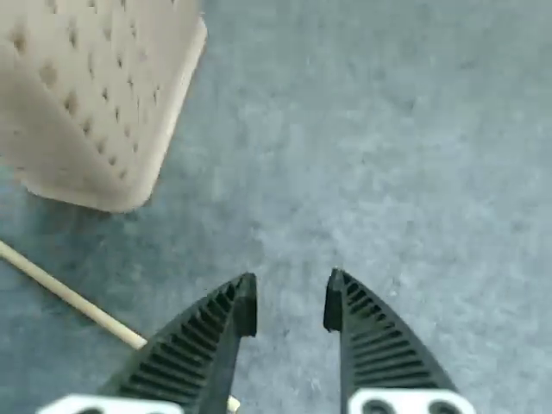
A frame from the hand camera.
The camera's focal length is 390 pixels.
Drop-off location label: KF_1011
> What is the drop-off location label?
KF_1011
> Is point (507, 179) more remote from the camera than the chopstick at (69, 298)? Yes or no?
Yes.
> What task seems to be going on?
The gripper seems to be about to pick up a thin stick, perhaps to put it in the container.
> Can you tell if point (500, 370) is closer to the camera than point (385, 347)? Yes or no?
No.
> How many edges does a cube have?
12 edges
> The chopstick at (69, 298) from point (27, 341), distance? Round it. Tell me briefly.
approx 3 cm
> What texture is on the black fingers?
parallel ridges
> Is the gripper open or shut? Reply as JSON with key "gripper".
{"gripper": "open"}
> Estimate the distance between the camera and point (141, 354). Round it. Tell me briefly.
Depth: 9 cm.
